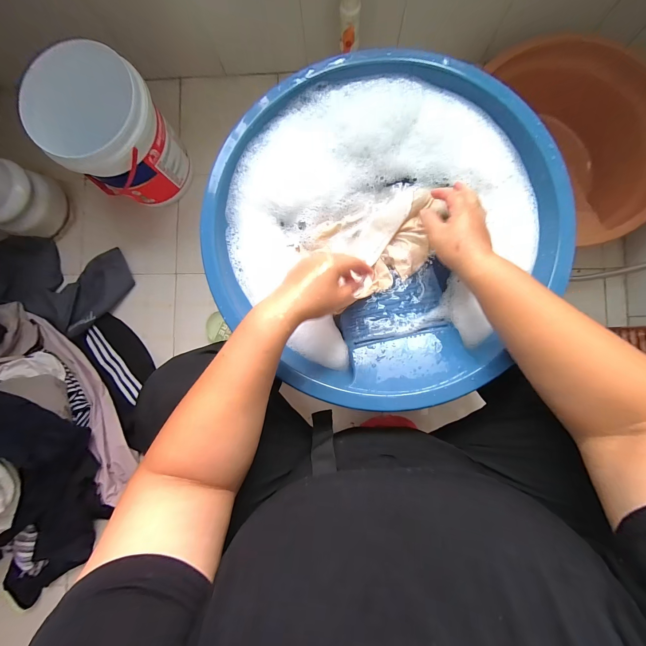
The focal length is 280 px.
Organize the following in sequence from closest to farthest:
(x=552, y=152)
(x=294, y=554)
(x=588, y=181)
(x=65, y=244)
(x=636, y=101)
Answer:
1. (x=294, y=554)
2. (x=552, y=152)
3. (x=636, y=101)
4. (x=588, y=181)
5. (x=65, y=244)

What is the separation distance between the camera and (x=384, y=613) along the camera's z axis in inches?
6.32

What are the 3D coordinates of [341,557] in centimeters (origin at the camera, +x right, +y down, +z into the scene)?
(1.2, 15.7, 18.4)

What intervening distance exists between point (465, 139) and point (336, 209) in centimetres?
21.0

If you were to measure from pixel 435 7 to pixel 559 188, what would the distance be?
681 millimetres

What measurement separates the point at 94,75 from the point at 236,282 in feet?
2.184

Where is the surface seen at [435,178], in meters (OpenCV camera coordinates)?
(0.171, -0.220, 0.421)

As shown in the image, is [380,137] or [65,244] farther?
[65,244]

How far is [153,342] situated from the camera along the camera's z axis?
0.819m

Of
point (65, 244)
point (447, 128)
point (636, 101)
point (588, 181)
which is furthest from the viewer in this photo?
point (65, 244)

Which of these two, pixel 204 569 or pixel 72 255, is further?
pixel 72 255

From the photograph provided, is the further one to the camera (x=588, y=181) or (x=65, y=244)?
(x=65, y=244)

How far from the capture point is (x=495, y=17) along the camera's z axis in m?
0.675

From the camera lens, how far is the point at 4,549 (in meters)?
0.811

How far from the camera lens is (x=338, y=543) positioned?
0.192m

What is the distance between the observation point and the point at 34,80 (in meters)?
0.562

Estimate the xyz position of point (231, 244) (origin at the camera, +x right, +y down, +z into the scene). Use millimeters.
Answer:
(-137, -118, 415)

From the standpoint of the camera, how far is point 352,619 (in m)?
0.159

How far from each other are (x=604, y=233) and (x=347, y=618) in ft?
2.828

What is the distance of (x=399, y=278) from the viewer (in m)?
0.417

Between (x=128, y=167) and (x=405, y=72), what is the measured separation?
0.605 m

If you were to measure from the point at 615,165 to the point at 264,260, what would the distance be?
0.930m

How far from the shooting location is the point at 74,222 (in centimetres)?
83.6
